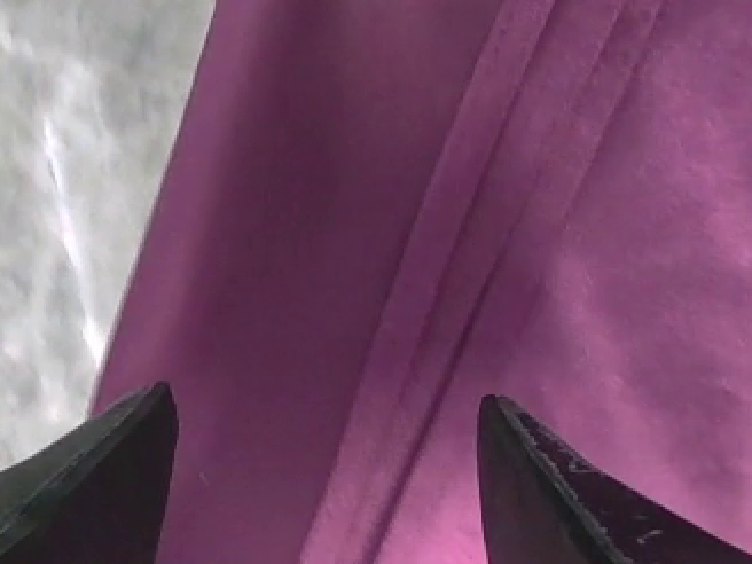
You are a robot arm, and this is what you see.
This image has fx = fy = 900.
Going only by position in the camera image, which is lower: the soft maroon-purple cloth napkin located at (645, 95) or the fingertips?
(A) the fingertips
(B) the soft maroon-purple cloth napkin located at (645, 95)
A
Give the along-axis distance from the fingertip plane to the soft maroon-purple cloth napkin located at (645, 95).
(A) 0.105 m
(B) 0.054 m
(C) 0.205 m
B
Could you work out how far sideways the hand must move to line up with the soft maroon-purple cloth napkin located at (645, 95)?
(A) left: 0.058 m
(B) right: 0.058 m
B
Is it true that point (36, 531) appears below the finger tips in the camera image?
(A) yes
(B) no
A
